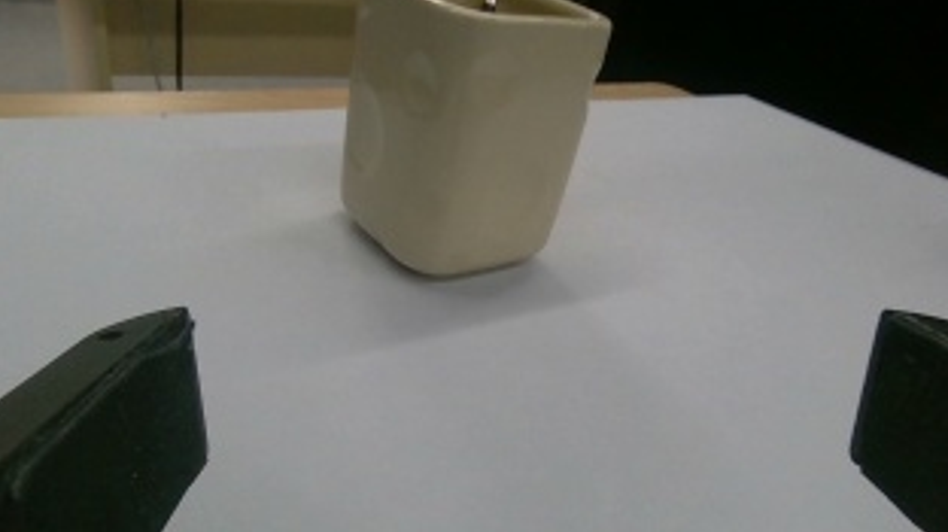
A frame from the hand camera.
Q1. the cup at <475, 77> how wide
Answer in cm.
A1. about 9.4 cm

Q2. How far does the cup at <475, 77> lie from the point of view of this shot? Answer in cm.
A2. about 22.6 cm

